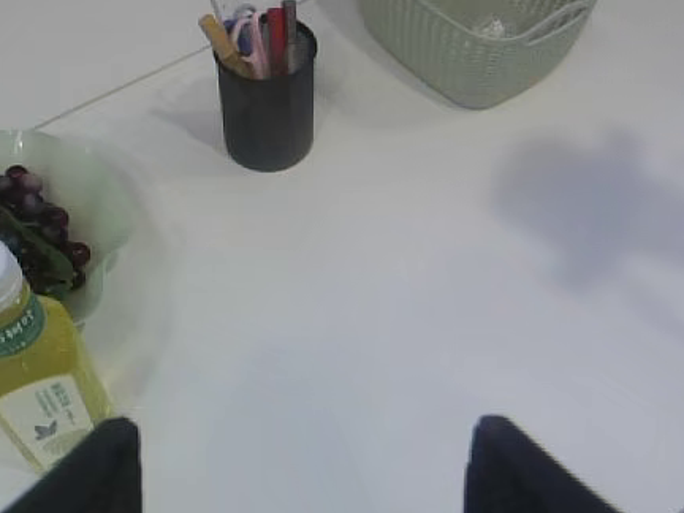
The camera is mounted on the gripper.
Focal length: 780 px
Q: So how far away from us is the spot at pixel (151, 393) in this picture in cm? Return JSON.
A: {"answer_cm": 55.1}
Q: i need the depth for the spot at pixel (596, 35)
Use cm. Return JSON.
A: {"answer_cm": 79.2}
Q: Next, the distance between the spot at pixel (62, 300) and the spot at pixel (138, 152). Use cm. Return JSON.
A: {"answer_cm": 16.9}
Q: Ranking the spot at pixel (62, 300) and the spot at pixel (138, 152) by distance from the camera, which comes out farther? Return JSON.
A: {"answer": "spot at pixel (138, 152)"}
